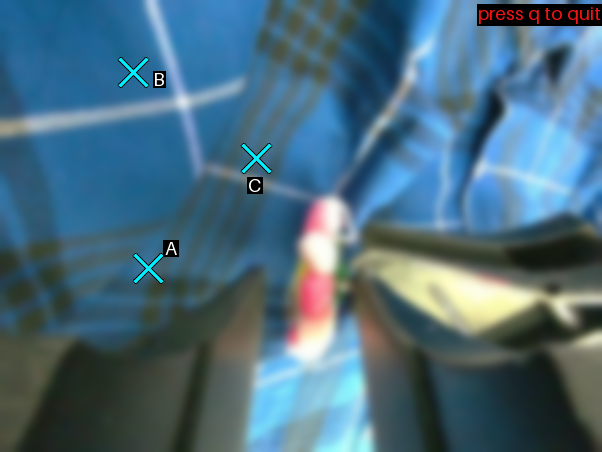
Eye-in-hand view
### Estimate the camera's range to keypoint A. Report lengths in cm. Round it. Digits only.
13

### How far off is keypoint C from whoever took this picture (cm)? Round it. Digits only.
14

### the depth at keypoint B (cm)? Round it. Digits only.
10

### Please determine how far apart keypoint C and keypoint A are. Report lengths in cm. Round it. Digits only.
6

